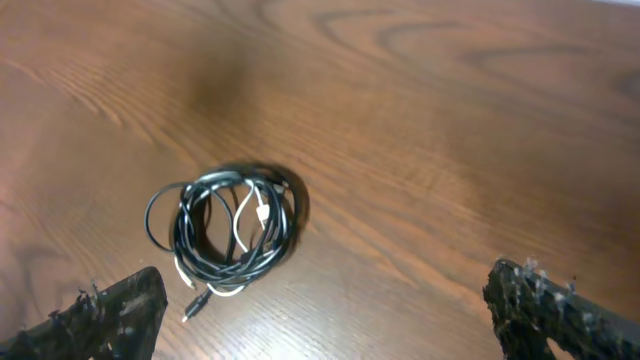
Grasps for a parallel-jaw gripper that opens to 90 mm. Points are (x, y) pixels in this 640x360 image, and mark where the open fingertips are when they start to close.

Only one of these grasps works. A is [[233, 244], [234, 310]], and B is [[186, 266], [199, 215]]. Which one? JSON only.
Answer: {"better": "A", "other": "too_narrow"}

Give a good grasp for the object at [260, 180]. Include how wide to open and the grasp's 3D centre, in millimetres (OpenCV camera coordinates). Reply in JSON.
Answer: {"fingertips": [[220, 216], [294, 207]], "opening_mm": 89, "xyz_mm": [-66, 37, 356]}

